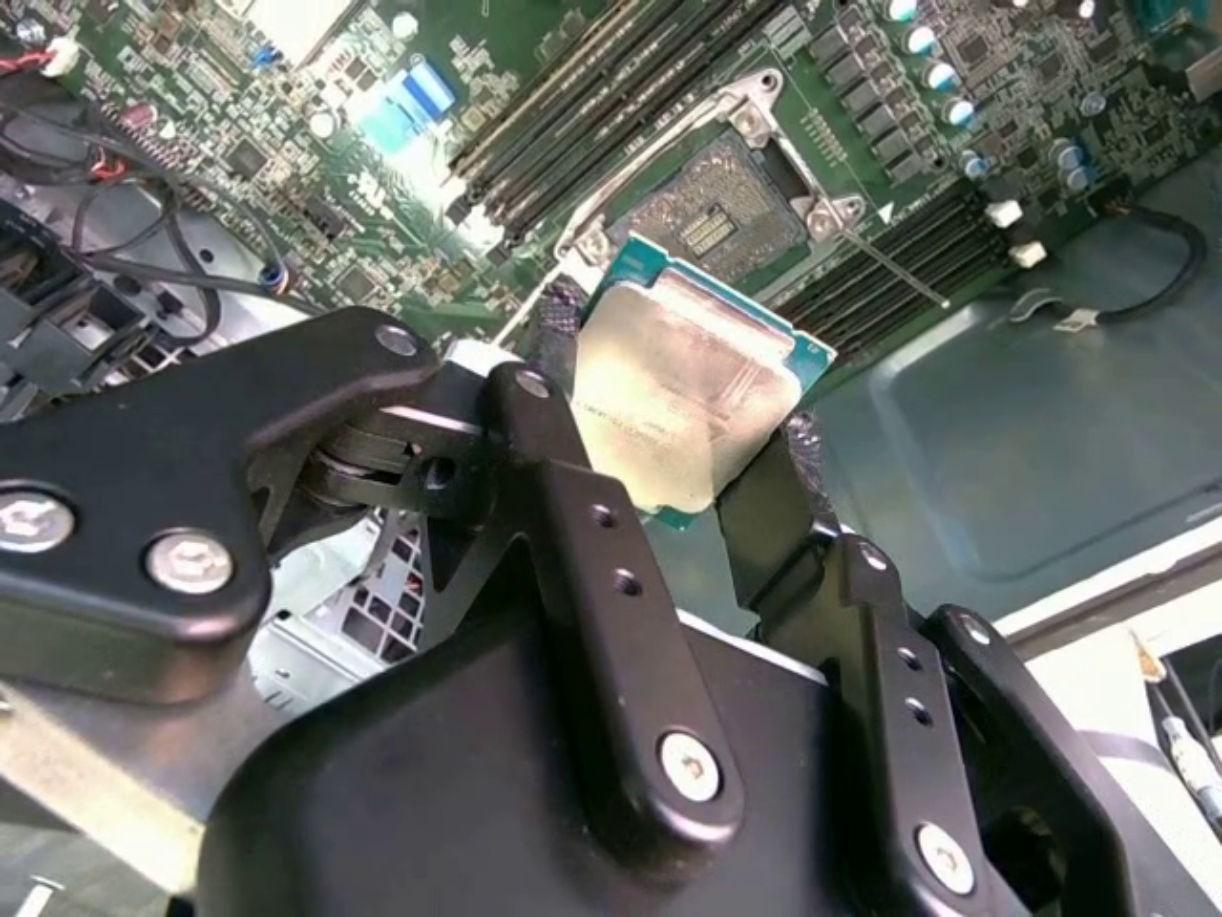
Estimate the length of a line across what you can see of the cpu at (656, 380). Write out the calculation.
Physical span ≈ 4.2 cm
Edges: (579, 333), (762, 444)
Apparent span = √((762 − 579)² + (444 − 333)²) = 214 px
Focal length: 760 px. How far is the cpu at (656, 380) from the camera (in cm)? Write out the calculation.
Distance from the camera = focal length × physical span / apparent span = 760 × 4.2 / 214 = 14.9 cm
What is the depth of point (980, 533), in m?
0.228
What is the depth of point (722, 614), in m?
0.282
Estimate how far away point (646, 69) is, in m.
0.255
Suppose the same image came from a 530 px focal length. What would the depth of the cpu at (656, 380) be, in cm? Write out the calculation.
Distance from the camera = focal length × physical span / apparent span = 530 × 4.2 / 214 = 10.4 cm
